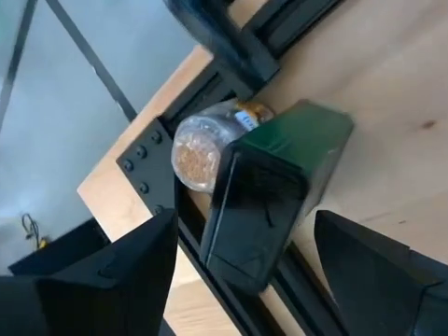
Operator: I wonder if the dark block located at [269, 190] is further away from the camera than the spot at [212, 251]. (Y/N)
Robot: N
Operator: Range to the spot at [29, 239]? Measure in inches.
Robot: 108.9 inches
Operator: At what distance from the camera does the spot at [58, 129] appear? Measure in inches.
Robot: 72.4 inches
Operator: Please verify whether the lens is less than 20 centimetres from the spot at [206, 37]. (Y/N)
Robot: Y
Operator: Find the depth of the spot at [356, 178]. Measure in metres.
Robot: 0.162 metres
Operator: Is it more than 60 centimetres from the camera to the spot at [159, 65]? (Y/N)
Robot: Y
